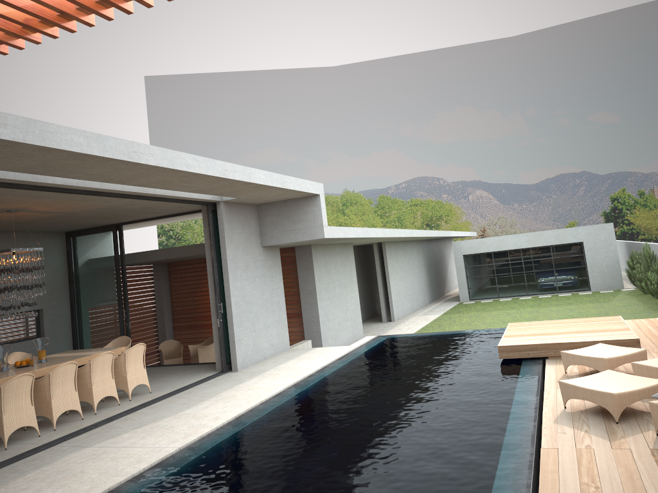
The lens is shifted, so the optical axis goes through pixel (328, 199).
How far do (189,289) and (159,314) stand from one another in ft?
3.77

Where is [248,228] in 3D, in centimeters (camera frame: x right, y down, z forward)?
(-168, 62, 1194)

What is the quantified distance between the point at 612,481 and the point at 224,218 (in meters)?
8.21

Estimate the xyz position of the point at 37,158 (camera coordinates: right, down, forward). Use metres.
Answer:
(-3.02, -0.42, 5.89)

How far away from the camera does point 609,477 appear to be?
4.30 m

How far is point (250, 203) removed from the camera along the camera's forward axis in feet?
39.4

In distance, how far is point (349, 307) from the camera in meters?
16.9

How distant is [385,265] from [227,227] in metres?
11.2

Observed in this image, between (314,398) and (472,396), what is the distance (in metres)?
2.17

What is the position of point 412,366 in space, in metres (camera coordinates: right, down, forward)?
(1.37, 2.76, 9.37)

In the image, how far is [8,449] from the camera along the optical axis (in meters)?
7.02

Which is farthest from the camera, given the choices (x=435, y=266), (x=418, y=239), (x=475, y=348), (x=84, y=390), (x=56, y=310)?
(x=435, y=266)

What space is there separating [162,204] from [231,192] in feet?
4.92

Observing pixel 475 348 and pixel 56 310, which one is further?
pixel 56 310

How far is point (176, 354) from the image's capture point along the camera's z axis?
14884 millimetres

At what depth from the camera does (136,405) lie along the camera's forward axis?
8674mm

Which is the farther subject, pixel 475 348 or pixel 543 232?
pixel 543 232

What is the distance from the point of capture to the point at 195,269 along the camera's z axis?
16506mm

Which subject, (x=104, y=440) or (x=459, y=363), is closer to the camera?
(x=104, y=440)

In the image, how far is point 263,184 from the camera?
9.57 meters

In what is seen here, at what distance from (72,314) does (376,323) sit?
1113 centimetres

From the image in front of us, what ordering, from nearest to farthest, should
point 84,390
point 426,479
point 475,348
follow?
point 426,479 → point 84,390 → point 475,348

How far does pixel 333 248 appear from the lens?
53.5 ft
